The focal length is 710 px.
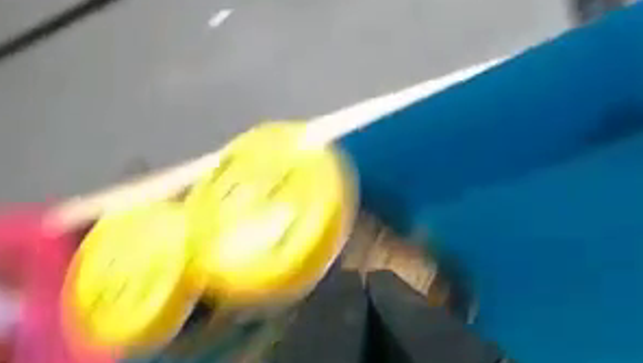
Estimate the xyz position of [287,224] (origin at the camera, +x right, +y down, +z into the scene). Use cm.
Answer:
(-0.9, 1.1, 18.6)

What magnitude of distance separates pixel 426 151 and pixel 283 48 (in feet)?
4.655

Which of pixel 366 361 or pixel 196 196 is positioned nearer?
pixel 366 361

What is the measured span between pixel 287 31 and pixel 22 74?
1.038 metres

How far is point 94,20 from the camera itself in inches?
83.33

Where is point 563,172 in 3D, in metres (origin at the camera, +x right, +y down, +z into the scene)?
(0.092, -0.003, 0.272)

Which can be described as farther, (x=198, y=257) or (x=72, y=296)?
(x=72, y=296)

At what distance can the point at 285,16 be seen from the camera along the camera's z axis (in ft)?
5.522

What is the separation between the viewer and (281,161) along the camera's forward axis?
19.5 centimetres

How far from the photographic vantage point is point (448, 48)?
139.8 centimetres

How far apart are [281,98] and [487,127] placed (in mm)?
1350

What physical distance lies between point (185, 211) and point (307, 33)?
145.5cm

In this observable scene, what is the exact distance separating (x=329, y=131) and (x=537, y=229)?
4.16 inches

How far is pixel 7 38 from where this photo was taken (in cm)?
235.7

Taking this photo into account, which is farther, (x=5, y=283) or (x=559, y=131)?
(x=5, y=283)

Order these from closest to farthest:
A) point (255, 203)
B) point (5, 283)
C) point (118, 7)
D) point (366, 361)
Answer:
point (366, 361)
point (255, 203)
point (5, 283)
point (118, 7)

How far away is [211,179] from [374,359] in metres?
0.129

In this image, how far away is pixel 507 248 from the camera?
0.272 m

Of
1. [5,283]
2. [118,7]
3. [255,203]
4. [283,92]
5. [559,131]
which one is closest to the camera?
[255,203]

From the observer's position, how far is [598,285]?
25.0cm

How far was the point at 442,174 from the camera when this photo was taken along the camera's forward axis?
278mm

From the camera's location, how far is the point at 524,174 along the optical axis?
27.9 centimetres

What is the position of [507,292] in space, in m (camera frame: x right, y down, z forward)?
(0.069, 0.041, 0.266)
